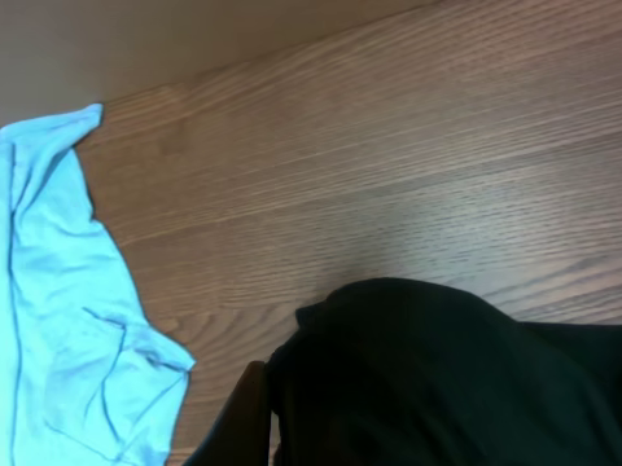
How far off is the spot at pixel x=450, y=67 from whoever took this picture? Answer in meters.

0.39

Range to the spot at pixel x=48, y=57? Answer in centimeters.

36

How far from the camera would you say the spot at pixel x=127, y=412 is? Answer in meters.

0.40

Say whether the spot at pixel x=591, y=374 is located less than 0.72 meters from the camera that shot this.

yes

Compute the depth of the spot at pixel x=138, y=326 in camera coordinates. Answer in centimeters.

41

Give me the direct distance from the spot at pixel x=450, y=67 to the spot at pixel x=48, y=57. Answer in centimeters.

36

